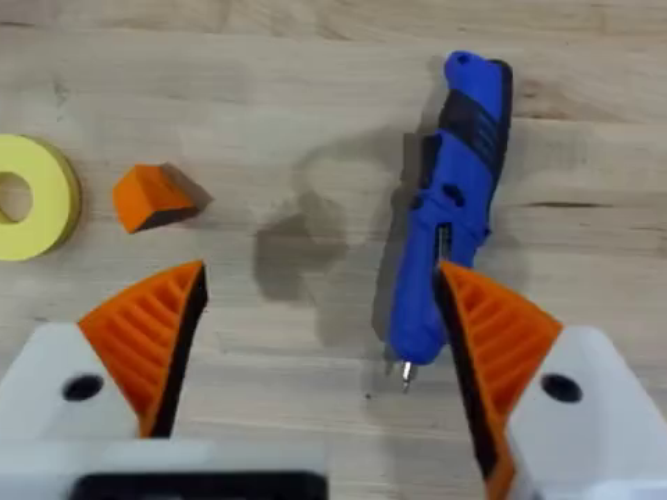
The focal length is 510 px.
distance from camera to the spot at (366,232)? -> The spot at (366,232) sits 37 cm from the camera.
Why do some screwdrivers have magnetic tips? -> A magnetic tip holds steel screws in place so they don't fall off while being driven.
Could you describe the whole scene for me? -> A gripper with orange, ribbed fingers is held open above a pale wooden surface. A blue and black screwdriver-like tool lies on the right, while a small orange block and part of a yellow ring sit on the left. Soft shadows fall across the wood.
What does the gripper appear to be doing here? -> It seems to be lining up its open fingers over the table to pick up a tool.
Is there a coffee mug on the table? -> No, there isn't one.
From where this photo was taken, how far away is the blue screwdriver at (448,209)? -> Looking through the camera, the blue screwdriver at (448,209) is about 33 cm away.
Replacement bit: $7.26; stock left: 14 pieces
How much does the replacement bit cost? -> The replacement bit costs $7.26.
